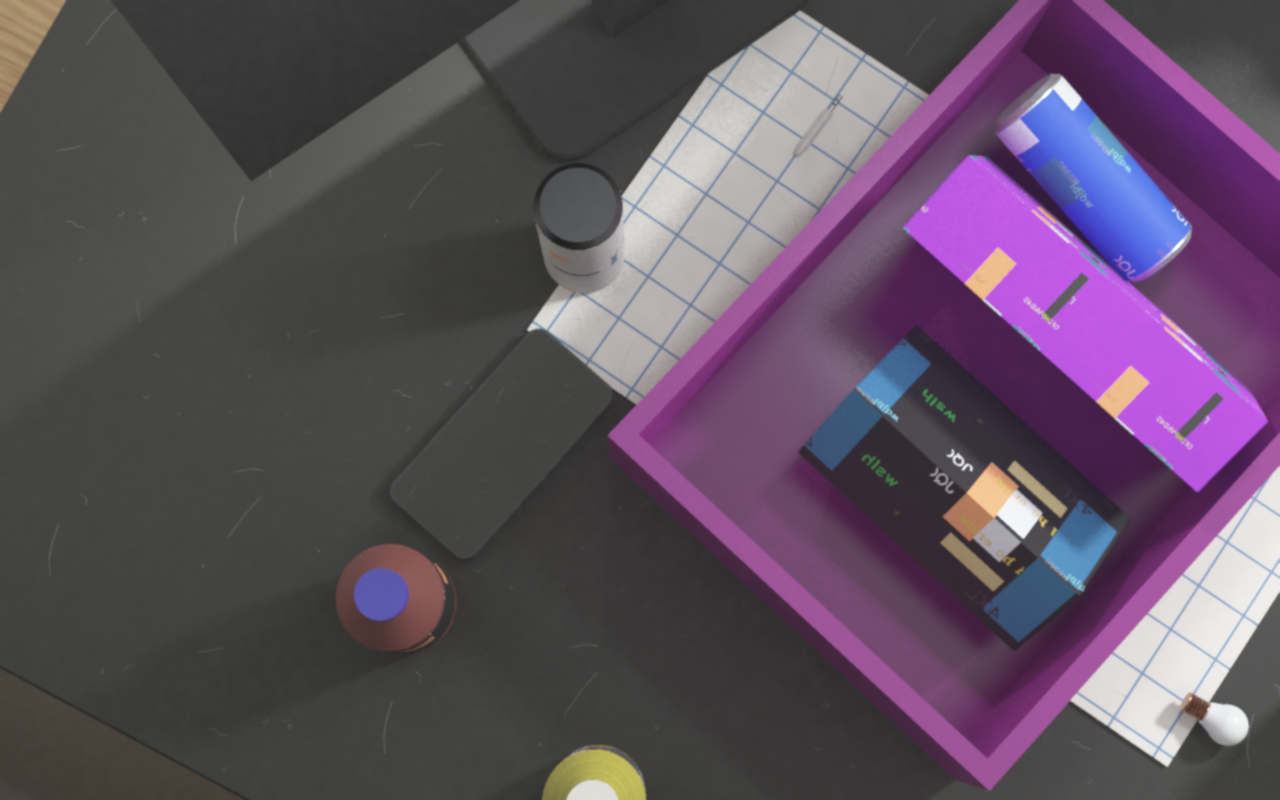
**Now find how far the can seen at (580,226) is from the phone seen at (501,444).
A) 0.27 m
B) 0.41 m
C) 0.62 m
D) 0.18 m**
D) 0.18 m

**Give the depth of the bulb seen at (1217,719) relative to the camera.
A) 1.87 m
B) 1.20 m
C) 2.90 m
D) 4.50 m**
B) 1.20 m

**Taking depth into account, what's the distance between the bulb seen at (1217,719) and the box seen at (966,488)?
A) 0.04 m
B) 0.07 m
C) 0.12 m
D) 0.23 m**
D) 0.23 m

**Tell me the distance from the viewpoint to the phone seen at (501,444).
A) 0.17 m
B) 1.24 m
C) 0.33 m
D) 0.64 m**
B) 1.24 m

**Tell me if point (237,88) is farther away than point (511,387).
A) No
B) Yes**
A) No

